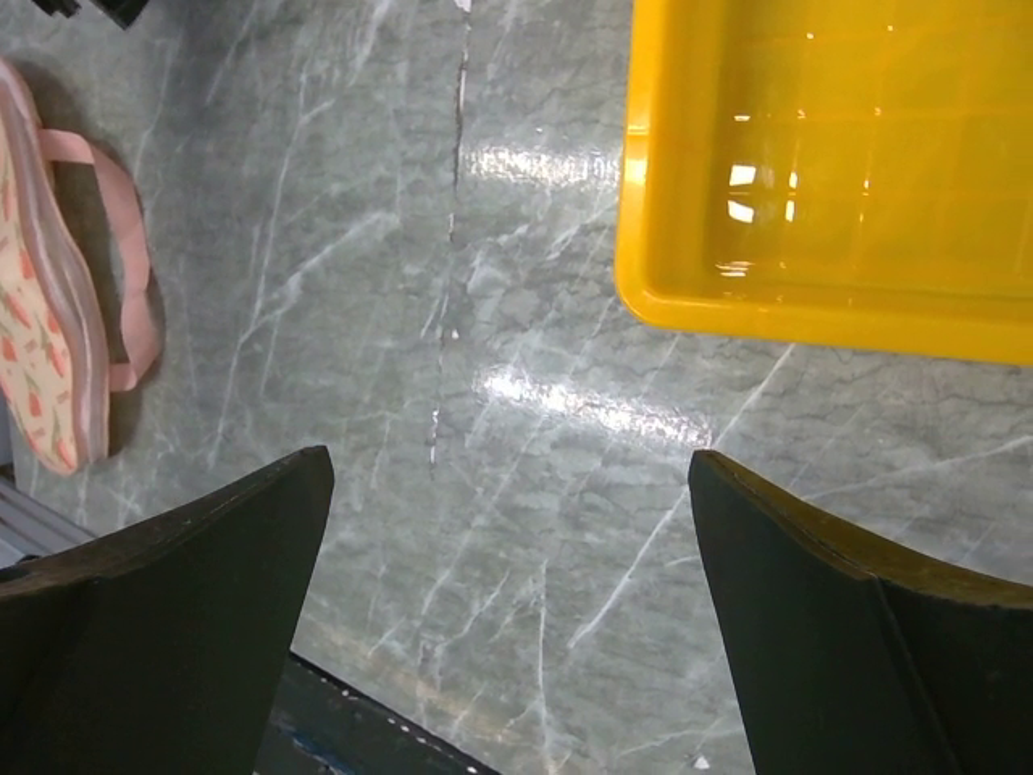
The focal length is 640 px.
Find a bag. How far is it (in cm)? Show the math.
Position in the image: (58, 378)
Edge pixels: (79, 136), (79, 467)
Size in pixels = 467 - 136 = 331 px
Physical size ≈ 25.0 cm
Distance = focal length · physical size / size in pixels = 640 · 25.0 / 331 = 48.3 cm
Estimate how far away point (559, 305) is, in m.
0.301
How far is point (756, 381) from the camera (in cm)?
26.3
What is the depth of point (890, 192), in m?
0.226
